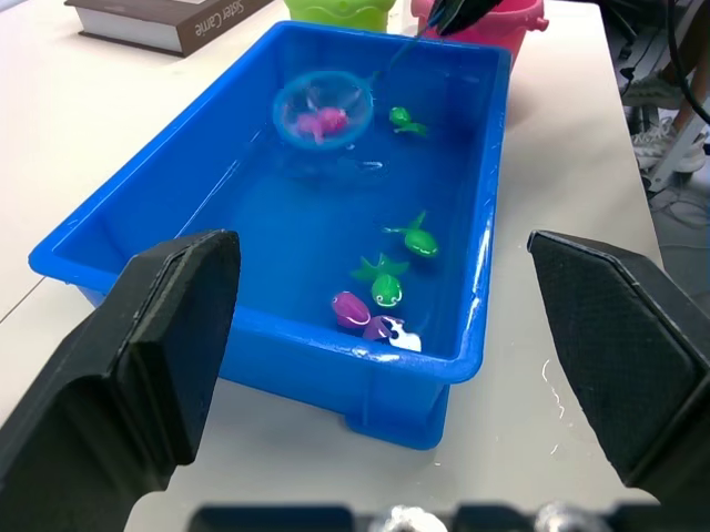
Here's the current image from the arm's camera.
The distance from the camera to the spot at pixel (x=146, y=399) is 2 inches.
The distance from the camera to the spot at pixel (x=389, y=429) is 8 inches.
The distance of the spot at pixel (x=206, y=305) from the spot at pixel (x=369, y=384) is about 4 inches.
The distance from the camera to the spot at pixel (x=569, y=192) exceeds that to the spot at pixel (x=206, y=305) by 10 inches.
